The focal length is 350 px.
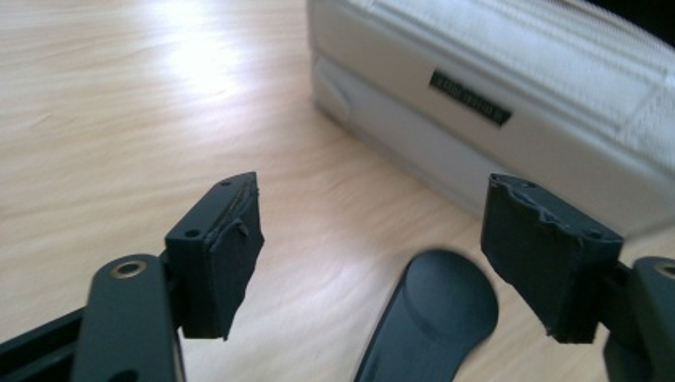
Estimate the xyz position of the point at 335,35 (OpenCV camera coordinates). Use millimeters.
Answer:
(-2, -88, 194)

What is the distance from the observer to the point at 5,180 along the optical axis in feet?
0.565

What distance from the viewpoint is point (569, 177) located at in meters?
0.160

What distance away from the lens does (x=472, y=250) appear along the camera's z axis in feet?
0.652

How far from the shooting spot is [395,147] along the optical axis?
0.221 meters

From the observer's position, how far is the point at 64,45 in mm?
242

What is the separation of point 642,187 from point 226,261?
0.544ft

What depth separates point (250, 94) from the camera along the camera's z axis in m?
0.245

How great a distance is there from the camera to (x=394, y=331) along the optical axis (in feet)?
0.486

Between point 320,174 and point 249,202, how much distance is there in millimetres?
126

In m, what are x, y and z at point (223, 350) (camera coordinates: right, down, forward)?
(-0.048, 0.067, 0.144)

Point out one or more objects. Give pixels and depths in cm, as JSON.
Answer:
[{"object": "pouch", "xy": [510, 104], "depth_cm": 15.6}]

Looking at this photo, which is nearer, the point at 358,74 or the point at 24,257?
the point at 24,257

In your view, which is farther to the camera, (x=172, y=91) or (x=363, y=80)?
(x=172, y=91)

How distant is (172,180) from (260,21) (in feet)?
0.625

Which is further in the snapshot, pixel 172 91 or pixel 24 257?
pixel 172 91

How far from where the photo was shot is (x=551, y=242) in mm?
77

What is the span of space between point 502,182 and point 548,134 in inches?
3.09
